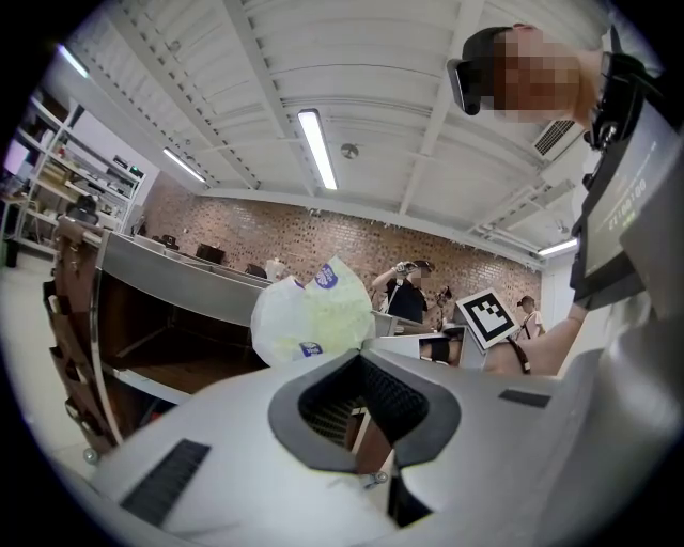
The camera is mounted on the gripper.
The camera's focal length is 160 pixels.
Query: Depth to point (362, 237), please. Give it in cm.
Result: 250.3 cm.
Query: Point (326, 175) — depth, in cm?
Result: 180.6 cm.
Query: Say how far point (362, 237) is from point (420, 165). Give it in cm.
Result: 131.5 cm.
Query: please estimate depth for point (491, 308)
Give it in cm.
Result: 15.1 cm.
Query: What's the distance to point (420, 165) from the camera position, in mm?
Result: 1498 mm.
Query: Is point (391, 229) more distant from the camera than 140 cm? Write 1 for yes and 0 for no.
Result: 1
